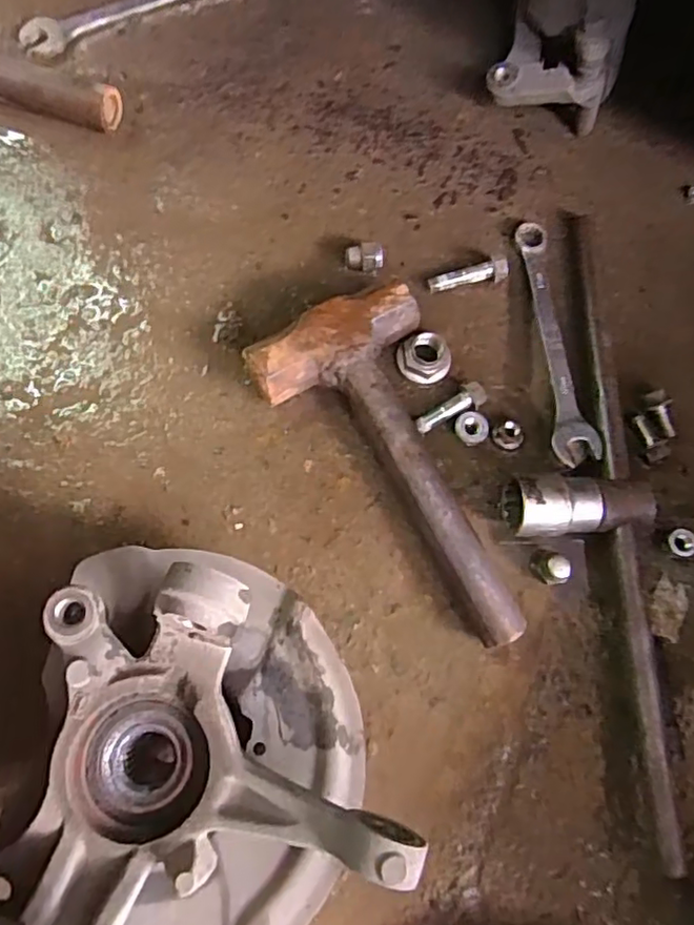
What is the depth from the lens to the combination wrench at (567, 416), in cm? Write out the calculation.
Edges: (519, 223), (582, 463)
True size across the line of sight ≈ 18.8 cm
Size in the image = sqrt((582 - 519)^2 + (463 - 223)^2) = 248 px
Focal length ≈ 630 px
Depth = focal length * true size / size in the image = 630 * 18.8 / 248 = 47.8 cm
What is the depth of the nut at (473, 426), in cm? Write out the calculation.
Edges: (471, 410), (471, 446)
True size across the line of sight ≈ 2.7 cm
Size in the image = 446 - 410 = 36 px
Depth = focal length * true size / size in the image = 630 * 2.7 / 36 = 47.2 cm
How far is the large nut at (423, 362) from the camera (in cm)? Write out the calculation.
Edges: (395, 358), (451, 358)
True size across the line of sight ≈ 4.3 cm
Size in the image = 451 - 395 = 56 px
Depth = focal length * true size / size in the image = 630 * 4.3 / 56 = 48.4 cm
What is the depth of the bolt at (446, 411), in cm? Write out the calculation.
Edges: (415, 424), (484, 389)
True size across the line of sight ≈ 5.7 cm
Size in the image = sqrt((484 - 415)^2 + (424 - 389)^2) = 77 px
Depth = focal length * true size / size in the image = 630 * 5.7 / 77 = 46.6 cm
